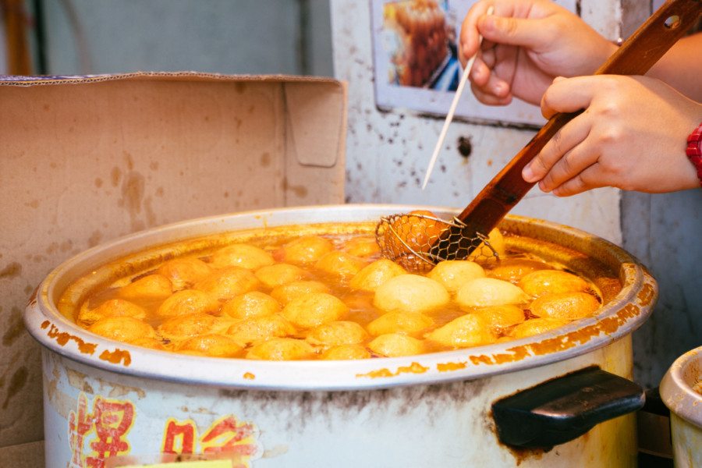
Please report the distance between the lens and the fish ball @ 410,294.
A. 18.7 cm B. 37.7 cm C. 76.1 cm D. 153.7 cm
C
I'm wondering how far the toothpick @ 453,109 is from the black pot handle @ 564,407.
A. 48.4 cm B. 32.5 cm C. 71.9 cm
B
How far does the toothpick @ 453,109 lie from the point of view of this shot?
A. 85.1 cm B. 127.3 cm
A
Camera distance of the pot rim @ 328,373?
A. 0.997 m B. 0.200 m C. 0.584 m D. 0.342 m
C
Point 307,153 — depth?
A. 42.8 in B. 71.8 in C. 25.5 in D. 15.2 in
A
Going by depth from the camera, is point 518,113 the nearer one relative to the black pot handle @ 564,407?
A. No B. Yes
A
